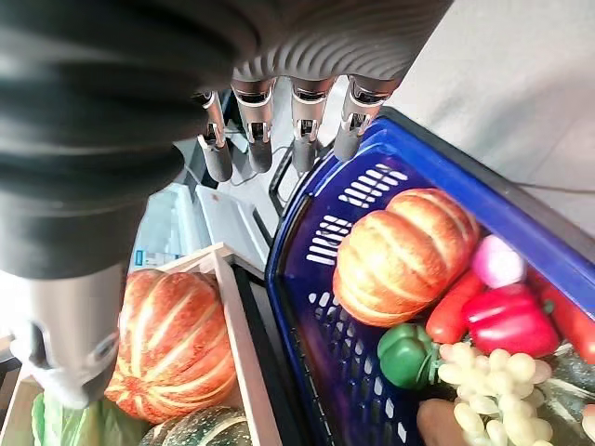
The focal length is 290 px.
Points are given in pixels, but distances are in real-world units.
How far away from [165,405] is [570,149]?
73.7cm

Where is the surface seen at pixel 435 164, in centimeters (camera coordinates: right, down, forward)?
(15.4, -7.5, 30.2)

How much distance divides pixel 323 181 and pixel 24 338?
41.9cm

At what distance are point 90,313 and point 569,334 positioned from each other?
0.43 m

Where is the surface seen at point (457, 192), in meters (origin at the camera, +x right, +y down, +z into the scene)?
(0.167, -0.044, 0.285)

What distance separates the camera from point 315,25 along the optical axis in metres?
0.07

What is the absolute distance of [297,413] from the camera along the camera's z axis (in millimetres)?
343

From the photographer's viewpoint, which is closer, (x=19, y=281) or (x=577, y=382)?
(x=19, y=281)

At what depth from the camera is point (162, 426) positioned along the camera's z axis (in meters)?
0.35

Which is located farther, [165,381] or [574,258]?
[165,381]

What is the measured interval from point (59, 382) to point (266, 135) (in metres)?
0.13

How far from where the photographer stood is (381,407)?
40.1cm

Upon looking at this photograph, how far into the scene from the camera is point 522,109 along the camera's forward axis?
56.1cm

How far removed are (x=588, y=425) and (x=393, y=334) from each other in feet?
0.72

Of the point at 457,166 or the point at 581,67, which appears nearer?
the point at 457,166

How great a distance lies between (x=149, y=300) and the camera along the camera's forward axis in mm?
361

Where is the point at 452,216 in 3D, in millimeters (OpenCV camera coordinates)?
(221, -28, 391)

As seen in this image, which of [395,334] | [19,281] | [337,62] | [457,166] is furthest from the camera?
[395,334]

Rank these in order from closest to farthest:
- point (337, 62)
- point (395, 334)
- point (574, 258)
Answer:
point (337, 62), point (574, 258), point (395, 334)

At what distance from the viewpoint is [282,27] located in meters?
0.06

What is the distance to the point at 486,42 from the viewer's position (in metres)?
0.64

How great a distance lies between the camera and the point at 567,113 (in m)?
0.51

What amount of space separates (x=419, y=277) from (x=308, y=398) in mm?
206
